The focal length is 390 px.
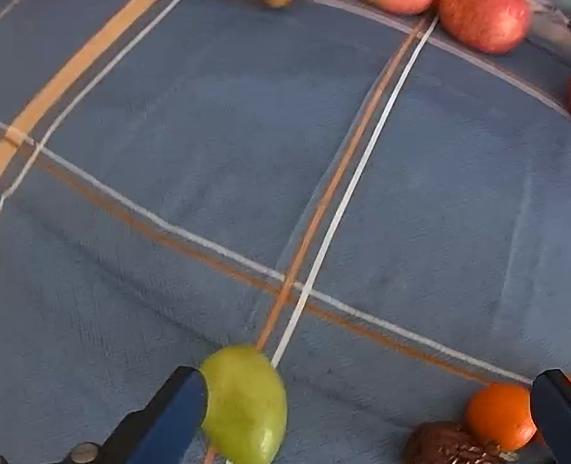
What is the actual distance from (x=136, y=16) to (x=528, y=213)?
32.4cm

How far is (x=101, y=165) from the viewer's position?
21.2 cm

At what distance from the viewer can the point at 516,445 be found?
133mm

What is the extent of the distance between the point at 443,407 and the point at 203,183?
0.168m

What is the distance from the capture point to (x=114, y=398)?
0.162 m

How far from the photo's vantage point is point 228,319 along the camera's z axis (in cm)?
18.0

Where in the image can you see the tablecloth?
(168, 189)

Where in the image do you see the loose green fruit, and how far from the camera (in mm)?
(246, 409), 136 mm

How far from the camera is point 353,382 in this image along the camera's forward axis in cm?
16.9

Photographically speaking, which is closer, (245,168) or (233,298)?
(233,298)

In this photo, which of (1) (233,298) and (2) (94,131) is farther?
(2) (94,131)

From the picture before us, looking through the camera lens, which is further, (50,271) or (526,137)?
(526,137)

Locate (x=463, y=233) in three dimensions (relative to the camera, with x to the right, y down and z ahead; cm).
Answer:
(9.7, 0.0, 19.8)

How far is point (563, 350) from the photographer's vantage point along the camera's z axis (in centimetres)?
17.1

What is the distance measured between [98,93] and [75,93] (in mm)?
20

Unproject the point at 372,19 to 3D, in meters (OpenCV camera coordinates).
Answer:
(0.060, -0.167, 0.268)

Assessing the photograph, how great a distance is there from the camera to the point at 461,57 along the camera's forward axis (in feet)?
0.841

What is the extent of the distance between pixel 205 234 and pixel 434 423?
0.465 ft

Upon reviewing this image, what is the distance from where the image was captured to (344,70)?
243 millimetres
